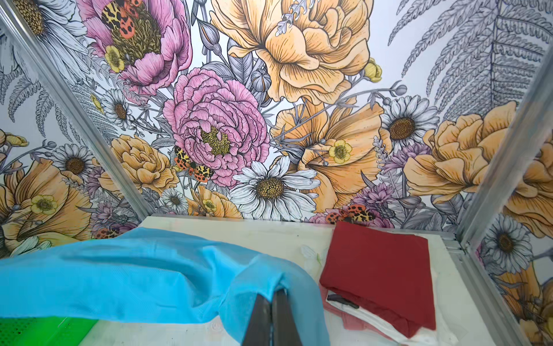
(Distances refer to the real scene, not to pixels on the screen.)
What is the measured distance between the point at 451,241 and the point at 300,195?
0.444 meters

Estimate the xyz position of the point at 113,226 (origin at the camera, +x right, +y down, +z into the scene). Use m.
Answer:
(-0.648, 0.166, 0.794)

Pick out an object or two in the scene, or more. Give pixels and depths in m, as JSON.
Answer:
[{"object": "white shirt", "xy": [368, 317], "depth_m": 0.413}, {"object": "pinkish shirt", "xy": [347, 323], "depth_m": 0.426}, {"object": "dark red shirt", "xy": [380, 270], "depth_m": 0.454}]

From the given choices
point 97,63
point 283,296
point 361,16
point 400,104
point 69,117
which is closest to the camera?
point 283,296

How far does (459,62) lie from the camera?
0.367 metres

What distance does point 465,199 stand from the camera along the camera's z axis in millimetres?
509

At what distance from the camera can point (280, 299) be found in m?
0.078

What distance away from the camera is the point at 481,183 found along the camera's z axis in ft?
1.560

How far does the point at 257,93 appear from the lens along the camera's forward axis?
0.501m

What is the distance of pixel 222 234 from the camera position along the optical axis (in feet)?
2.334

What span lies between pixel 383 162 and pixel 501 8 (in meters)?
0.301

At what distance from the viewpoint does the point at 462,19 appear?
13.26 inches

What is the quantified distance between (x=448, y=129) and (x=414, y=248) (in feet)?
0.891

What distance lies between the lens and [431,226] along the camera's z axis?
0.583m

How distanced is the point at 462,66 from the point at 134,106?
839 mm

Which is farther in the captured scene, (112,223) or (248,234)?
(112,223)

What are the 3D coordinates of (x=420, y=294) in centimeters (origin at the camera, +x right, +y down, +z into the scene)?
(31.4, 21.8, 40.4)

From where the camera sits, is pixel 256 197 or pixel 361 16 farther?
pixel 256 197
